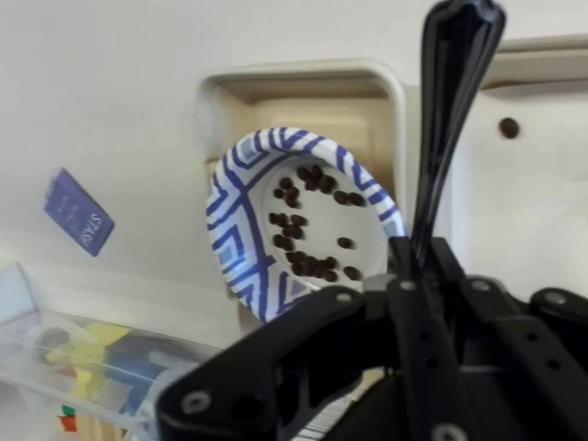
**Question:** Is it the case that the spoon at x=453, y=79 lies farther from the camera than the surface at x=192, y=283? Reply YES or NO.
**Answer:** NO

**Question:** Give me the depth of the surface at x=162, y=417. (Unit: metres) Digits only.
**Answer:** 0.080

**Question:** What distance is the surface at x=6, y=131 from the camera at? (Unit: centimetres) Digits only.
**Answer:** 47.1

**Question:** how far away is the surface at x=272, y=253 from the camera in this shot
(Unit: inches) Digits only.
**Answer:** 13.2

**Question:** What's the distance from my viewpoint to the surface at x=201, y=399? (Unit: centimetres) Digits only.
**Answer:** 8.6

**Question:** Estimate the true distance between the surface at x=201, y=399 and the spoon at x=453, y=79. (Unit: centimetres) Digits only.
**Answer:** 9.6

